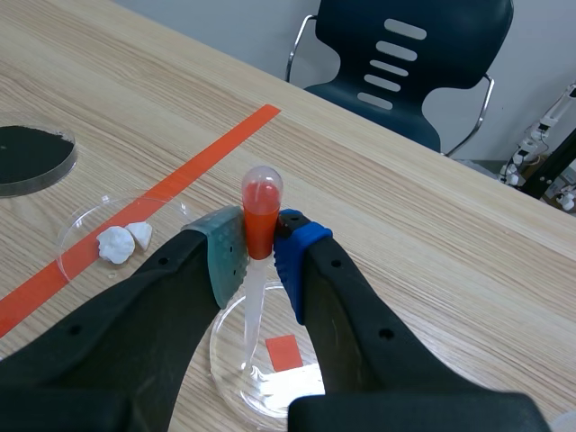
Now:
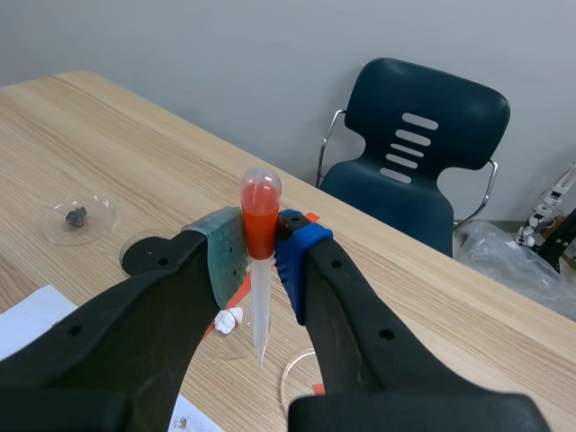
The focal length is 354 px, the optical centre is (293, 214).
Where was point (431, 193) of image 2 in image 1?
[416, 121]
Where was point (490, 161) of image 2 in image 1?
[485, 76]
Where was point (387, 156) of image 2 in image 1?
[365, 77]
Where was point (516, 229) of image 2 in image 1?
[498, 168]
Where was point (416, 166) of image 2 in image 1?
[398, 88]
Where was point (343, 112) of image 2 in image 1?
[313, 17]
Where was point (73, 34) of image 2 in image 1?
out of view
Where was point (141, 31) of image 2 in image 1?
out of view
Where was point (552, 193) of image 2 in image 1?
[539, 127]
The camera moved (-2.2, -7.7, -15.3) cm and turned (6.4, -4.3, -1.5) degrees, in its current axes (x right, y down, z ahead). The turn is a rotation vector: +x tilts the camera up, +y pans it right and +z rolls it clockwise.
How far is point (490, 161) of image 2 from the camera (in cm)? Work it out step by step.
Same point in image 1: (485, 76)
Lens distortion: small
Without the rotation = (485, 76) rotated by (-6.4, 4.3, 1.5) degrees = (516, 120)
Shift in y = 120 − 161 = -41 px
Pixels from centre = 120 − 214 = -94 px
Depth = (focal length × move down − pixels from centre × move ahead) ÷ shift = (354 × (-7.7) − (-94) × (-15.3)) ÷ (-41) = (-2725.8 − 1438.2) ÷ (-41) = -4164 ÷ (-41) = 101.6 cm
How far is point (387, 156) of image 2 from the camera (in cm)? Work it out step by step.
Same point in image 1: (365, 77)
Lens distortion: small
Without the rotation = (365, 77) rotated by (-6.4, 4.3, 1.5) degrees = (393, 121)
Shift in y = 121 − 156 = -35 px
Pixels from centre = 121 − 214 = -93 px
Depth = (focal length × move down − pixels from centre × move ahead) ÷ shift = (354 × (-7.7) − (-93) × (-15.3)) ÷ (-35) = (-2725.8 − 1422.9) ÷ (-35) = -4148.7 ÷ (-35) = 118.5 cm
